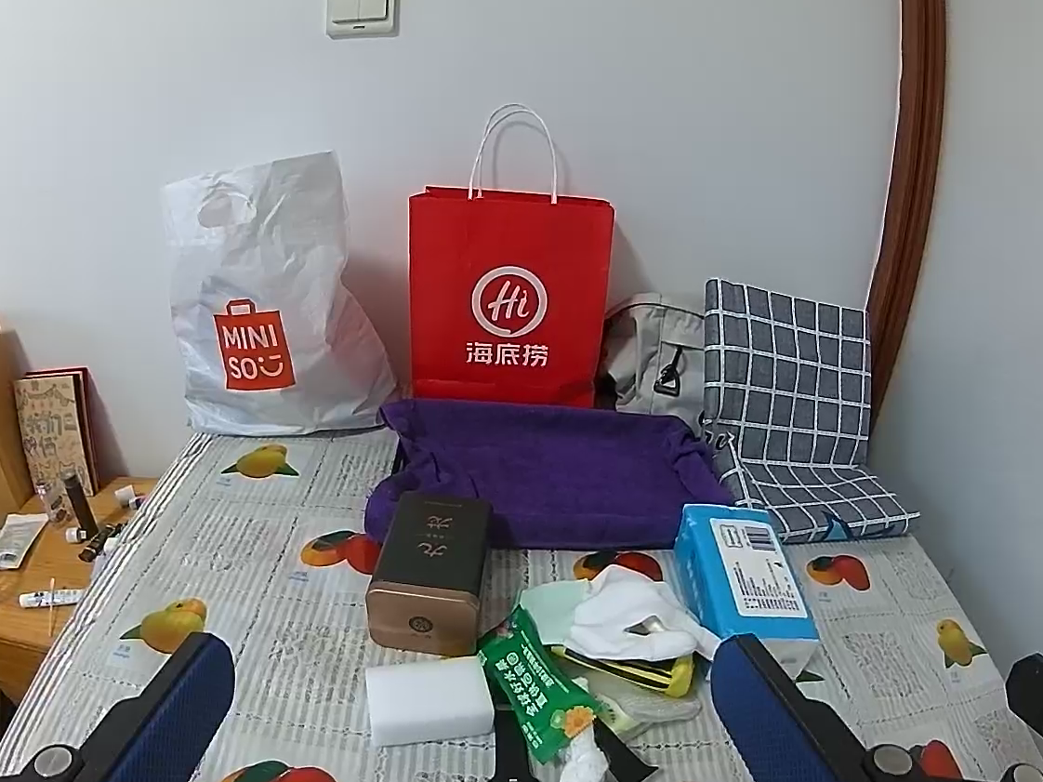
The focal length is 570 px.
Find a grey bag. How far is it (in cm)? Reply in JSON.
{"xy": [656, 334], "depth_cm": 66.8}
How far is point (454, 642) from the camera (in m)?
0.410
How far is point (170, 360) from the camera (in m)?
0.778
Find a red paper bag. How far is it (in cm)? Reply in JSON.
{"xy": [507, 271], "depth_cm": 61.1}
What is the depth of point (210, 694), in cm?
9.4
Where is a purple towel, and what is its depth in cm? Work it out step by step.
Location: (563, 477)
Endpoints: (398, 469), (721, 486)
Size in the image = sqrt((721 - 398)**2 + (486 - 469)**2) = 323 px
Physical size ~ 34.2 cm
Distance from the camera = focal length * physical size / size in the image = 570 * 34.2 / 323 = 60.4 cm
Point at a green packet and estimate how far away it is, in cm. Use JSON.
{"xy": [553, 708], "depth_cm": 34.4}
